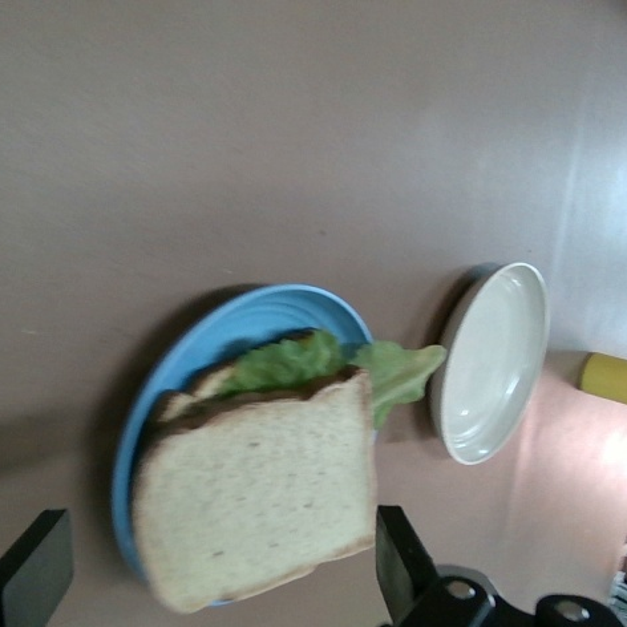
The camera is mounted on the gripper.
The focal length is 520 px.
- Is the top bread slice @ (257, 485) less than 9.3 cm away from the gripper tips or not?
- No.
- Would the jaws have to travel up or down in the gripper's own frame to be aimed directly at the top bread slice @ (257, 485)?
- Down.
